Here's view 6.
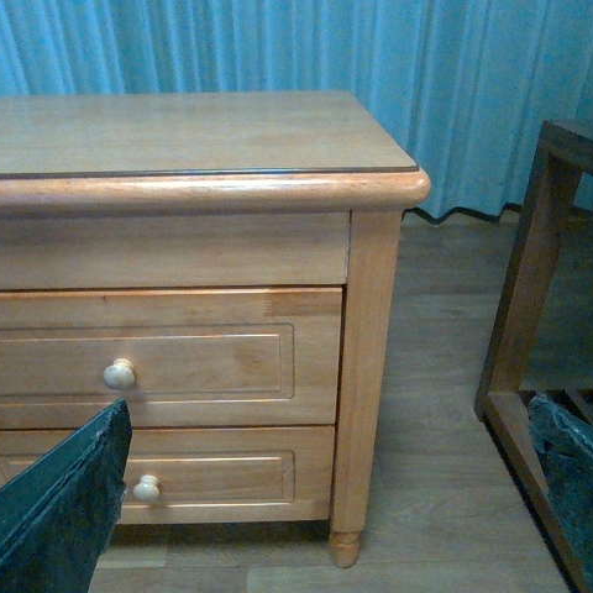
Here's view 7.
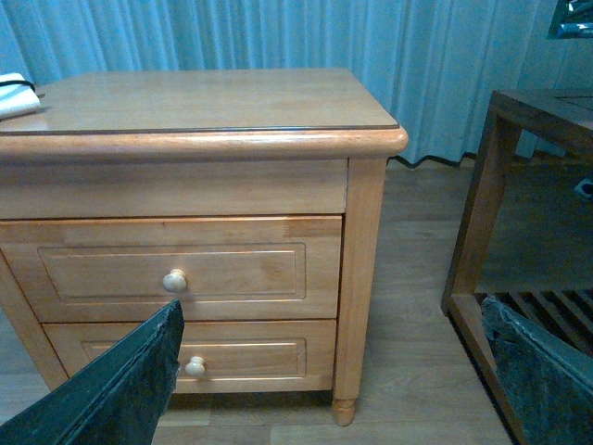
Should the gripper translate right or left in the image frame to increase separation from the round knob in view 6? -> right
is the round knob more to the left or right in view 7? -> left
